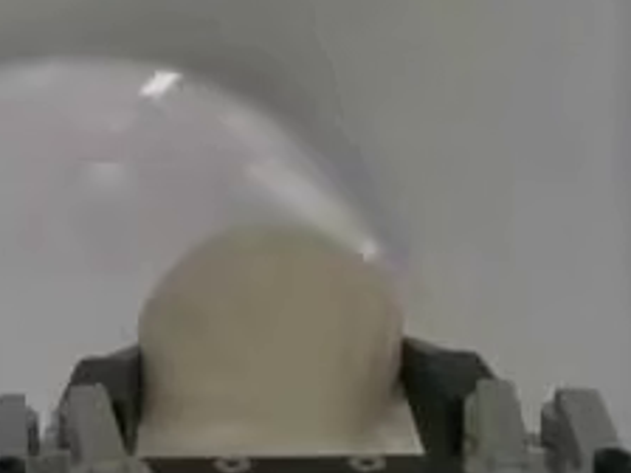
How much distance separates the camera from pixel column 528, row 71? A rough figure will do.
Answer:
51 cm or so.
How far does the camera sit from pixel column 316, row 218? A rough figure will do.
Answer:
46 cm.
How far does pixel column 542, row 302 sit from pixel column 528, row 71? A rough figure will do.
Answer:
About 13 cm.
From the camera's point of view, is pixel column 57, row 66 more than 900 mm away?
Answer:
Nope
